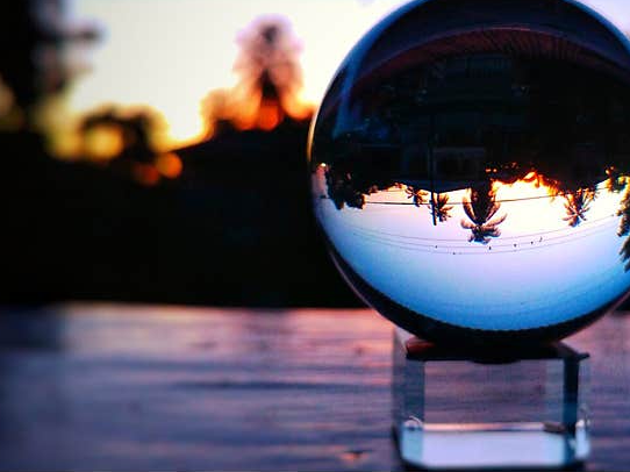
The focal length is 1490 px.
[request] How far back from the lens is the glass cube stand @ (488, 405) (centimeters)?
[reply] About 33.5 centimeters
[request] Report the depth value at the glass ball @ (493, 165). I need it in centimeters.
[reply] About 31.1 centimeters
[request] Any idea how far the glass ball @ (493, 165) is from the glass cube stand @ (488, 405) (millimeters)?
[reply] About 58 millimeters
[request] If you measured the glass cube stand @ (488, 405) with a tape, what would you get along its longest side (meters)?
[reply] About 0.043 meters
